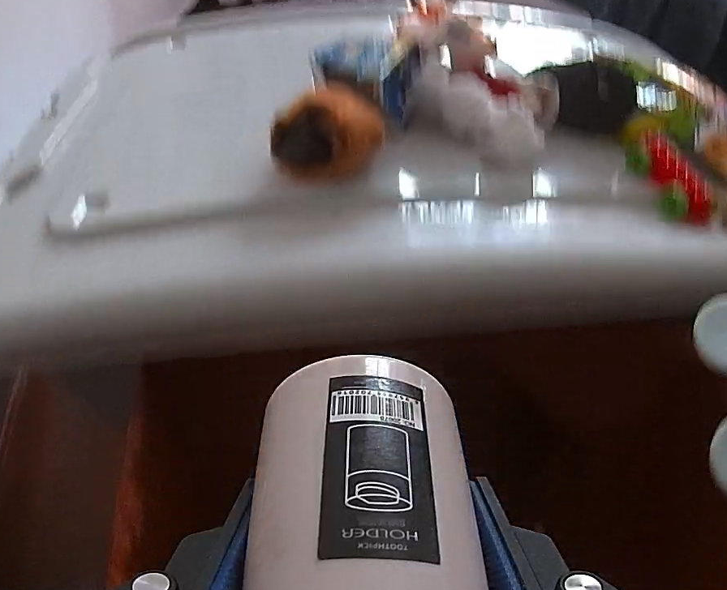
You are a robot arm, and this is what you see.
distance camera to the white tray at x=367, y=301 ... 204 millimeters.
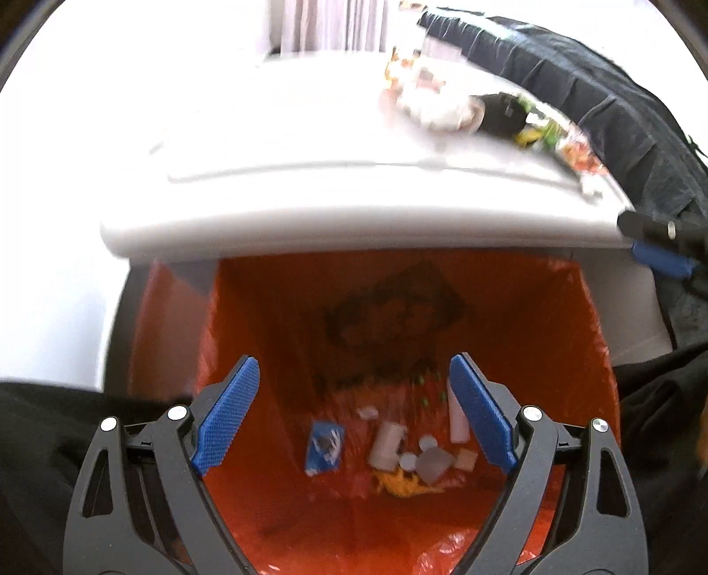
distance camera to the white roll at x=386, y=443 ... 369 millimeters.
